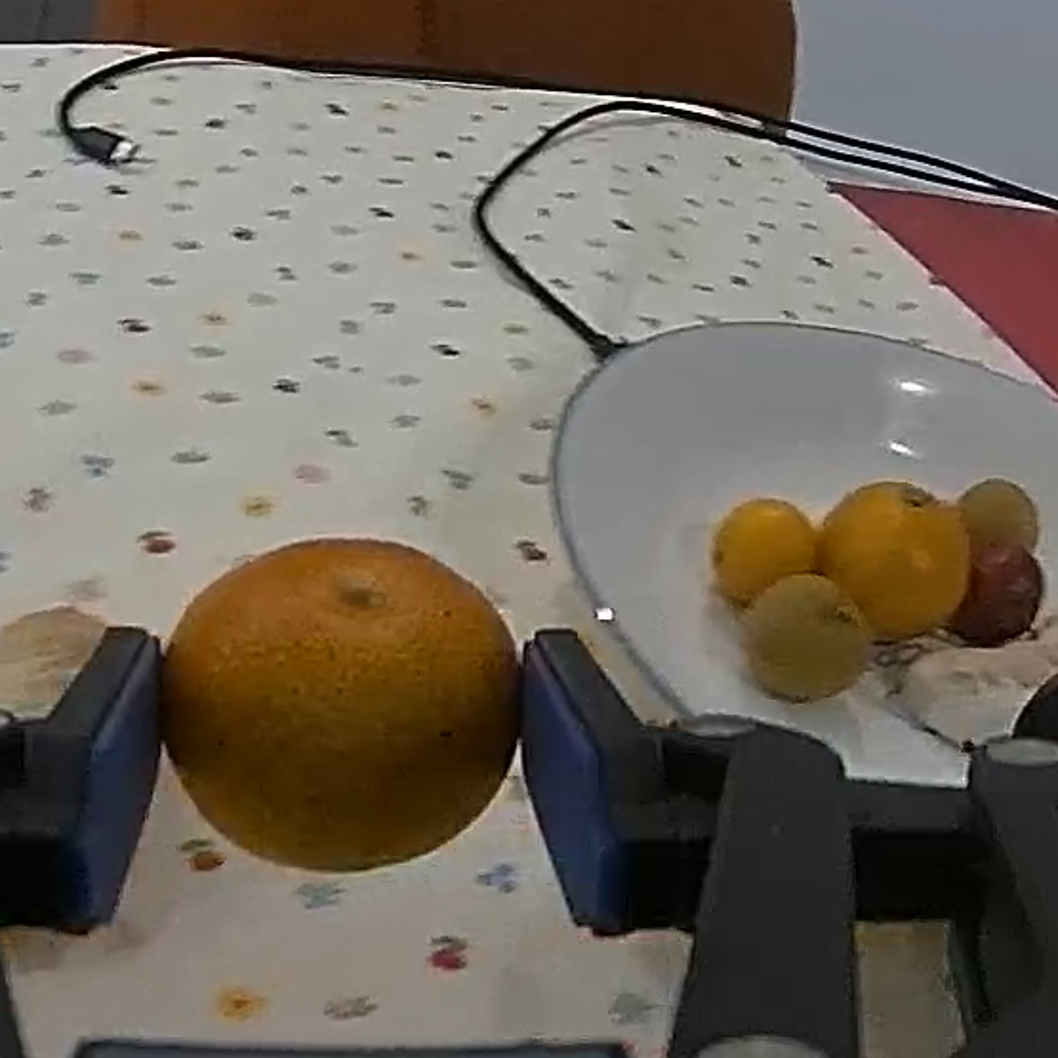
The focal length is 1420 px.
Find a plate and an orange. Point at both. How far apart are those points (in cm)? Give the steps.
Plate: at (687, 424), depth ~ 34.4 cm
Orange: at (338, 683), depth ~ 13.3 cm
Gap in the image plane ~ 8.5 cm
Depth gap = 34.4 - 13.3 = 21.1 cm
Straight-line distance = sqrt(gap in the image plane**2 + depth gap**2) = sqrt(8.5**2 + 21.1**2) = 22.7 cm
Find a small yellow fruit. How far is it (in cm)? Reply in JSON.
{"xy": [803, 631], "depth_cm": 28.5}
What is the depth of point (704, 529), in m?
0.334
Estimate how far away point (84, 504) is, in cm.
31.8
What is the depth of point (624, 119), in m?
0.611
